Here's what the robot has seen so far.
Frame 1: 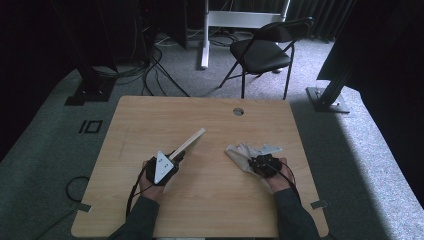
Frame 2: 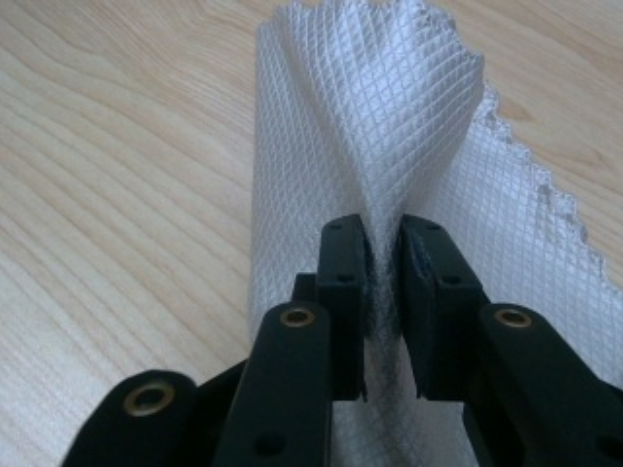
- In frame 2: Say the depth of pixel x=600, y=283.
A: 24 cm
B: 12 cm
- B
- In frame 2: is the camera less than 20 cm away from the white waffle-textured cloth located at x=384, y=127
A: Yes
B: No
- A
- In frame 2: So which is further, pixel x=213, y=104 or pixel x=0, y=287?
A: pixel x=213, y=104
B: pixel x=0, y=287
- A
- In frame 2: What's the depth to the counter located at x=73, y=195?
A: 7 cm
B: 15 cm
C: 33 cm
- B
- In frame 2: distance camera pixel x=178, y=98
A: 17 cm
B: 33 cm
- A
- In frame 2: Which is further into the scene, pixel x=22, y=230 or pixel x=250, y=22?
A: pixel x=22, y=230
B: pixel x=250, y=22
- B
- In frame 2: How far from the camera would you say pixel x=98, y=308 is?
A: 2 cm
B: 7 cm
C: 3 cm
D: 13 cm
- D
